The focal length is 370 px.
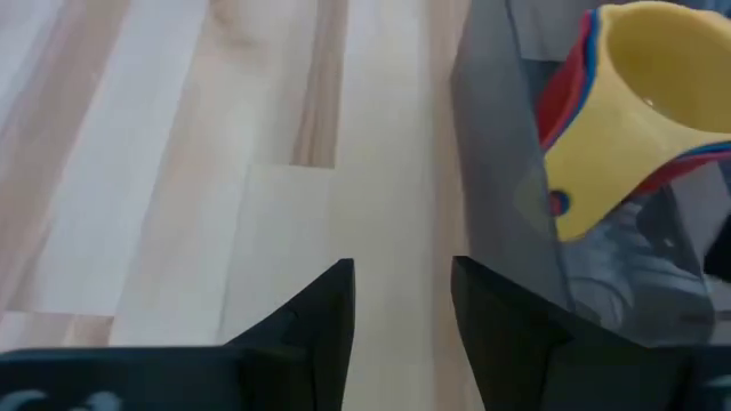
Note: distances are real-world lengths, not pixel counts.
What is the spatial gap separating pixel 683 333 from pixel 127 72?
0.317 m

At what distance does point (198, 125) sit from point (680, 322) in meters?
0.262

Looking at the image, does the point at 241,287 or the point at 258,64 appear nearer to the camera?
the point at 241,287

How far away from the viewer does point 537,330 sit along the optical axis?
0.063 metres

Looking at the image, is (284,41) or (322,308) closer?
(322,308)

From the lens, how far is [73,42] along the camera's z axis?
209 mm

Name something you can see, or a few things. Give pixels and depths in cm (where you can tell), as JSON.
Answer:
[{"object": "red cup", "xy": [562, 101]}, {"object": "yellow cup", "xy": [645, 96]}, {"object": "dark grey basket", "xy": [493, 171], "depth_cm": 16.7}]

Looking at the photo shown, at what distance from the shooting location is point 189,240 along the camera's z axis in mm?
171

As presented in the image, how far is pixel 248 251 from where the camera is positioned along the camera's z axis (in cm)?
17.2

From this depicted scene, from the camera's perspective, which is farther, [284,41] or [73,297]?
[284,41]

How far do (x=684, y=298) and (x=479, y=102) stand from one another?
142 mm

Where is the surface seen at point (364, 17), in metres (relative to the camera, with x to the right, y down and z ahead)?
(-0.003, -0.124, 0.237)

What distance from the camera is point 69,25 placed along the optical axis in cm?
21.3

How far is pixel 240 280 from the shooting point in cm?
16.7

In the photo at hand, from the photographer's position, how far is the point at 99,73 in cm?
20.2

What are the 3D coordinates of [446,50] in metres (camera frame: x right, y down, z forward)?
(0.049, -0.100, 0.233)

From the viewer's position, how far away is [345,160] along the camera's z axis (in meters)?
0.196

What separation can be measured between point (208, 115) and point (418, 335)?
15.6cm
